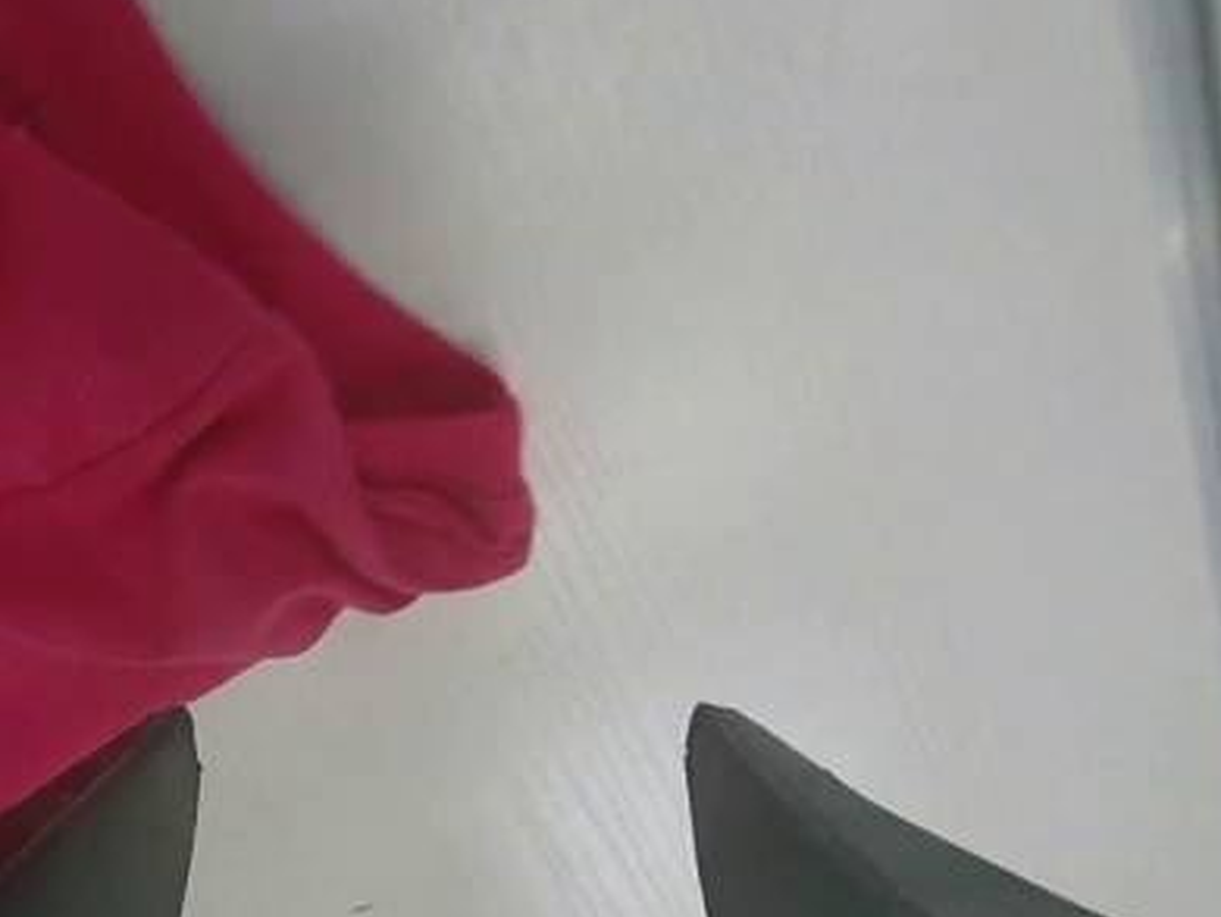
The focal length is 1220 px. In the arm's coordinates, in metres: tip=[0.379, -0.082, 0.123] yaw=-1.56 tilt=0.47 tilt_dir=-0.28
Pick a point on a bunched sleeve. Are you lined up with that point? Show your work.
Bunched sleeve: at (386, 499)
Spot straight below the gripper: (370, 468)
Offset right in the image ≈ 0.003 m
Offset up in the image ≈ -0.007 m
Image right, in the arm's axes = (cos(yaw), sin(yaw)) = (cos(-1.56), sin(-1.56)) = (0.011, -1.000)
Image up, in the arm's axes = (-sin(yaw), cos(yaw)) = (1.000, 0.011)
Move = offset right × image right + offset up × image up = 0.003 × (0.011, -1.000) + (-0.007) × (1.000, 0.011) = (-0.007, -0.003) m
Target = tip + move = (0.379, -0.082) + (-0.007, -0.003) = (0.372, -0.085) m
Distance to move = √((-0.007)² + (-0.003)²) = 0.008 m
Lined up (within 0.02 m)? 0.008 < 0.02, so yes
